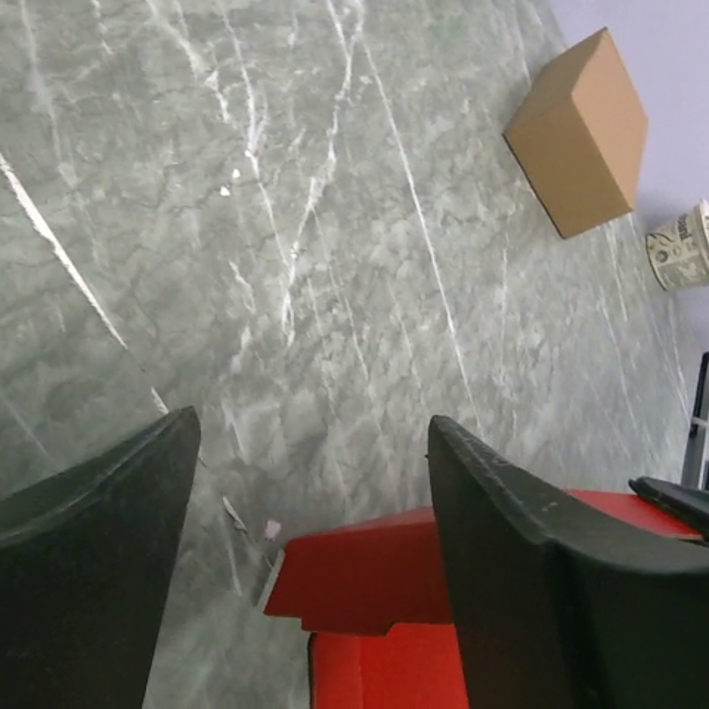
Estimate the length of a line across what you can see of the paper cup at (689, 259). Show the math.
Real size ≈ 6.9 cm
Endpoints: (677, 219), (698, 285)
Apparent size = √((698 - 677)² + (285 - 219)²) = 69 px
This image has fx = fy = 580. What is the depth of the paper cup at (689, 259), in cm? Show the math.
Depth = focal length × real size / apparent size = 580 × 6.9 / 69 = 58.0 cm
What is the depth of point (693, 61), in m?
0.568
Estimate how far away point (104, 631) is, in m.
0.093
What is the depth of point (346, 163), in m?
0.269
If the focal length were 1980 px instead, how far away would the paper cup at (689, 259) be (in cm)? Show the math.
Depth = focal length × real size / apparent size = 1980 × 6.9 / 69 = 198.0 cm
